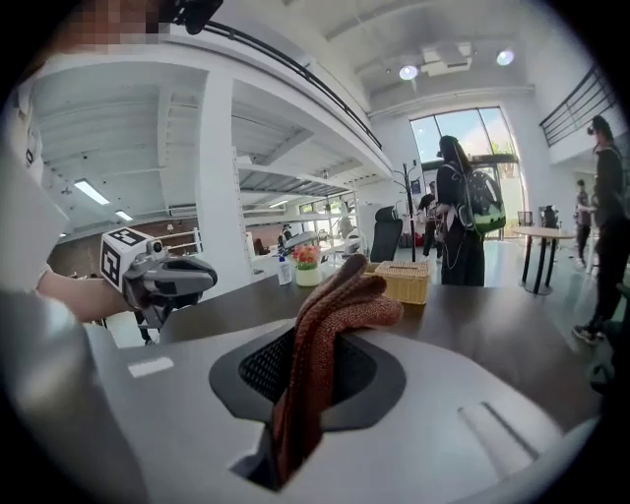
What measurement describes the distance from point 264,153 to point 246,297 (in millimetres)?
3072

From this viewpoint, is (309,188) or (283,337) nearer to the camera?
(283,337)

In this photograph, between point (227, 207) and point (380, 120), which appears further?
point (380, 120)

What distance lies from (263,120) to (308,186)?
4.068ft

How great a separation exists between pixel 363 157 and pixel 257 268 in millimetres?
3193

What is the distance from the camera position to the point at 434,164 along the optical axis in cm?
370.4

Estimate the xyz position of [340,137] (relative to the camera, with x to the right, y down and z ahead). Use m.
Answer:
(0.428, -1.759, 2.045)

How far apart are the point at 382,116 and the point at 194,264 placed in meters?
6.710

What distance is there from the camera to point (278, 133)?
212.8 centimetres

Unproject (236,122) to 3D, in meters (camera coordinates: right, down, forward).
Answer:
(-1.095, -1.780, 1.608)

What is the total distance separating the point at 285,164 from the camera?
10.662 ft

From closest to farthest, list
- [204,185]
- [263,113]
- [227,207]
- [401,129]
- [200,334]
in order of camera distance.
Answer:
[200,334] < [204,185] < [227,207] < [263,113] < [401,129]

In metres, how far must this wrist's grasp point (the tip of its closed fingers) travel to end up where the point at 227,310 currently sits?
0.574

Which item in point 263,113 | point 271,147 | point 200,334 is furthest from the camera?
point 271,147

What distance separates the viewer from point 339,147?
7.855ft

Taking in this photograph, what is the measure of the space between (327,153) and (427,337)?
3685 mm

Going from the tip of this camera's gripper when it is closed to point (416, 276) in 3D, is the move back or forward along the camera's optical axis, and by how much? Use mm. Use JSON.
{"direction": "forward", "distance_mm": 290}

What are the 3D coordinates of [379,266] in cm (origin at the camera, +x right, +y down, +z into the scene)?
(25.7, 7.6, 54.6)

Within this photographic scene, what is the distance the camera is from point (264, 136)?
2.126m

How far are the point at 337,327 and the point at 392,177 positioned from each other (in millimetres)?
5798

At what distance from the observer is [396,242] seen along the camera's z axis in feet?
4.387

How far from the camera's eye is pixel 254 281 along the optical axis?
1021 millimetres

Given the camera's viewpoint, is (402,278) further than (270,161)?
No

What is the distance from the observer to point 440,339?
0.818 feet

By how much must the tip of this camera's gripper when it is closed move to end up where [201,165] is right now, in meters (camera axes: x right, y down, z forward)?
(-0.664, -0.539, 0.591)

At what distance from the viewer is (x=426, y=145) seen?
365.0 cm

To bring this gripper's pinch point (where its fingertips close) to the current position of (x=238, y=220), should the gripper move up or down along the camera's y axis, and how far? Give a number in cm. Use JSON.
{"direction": "up", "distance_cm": 23.0}
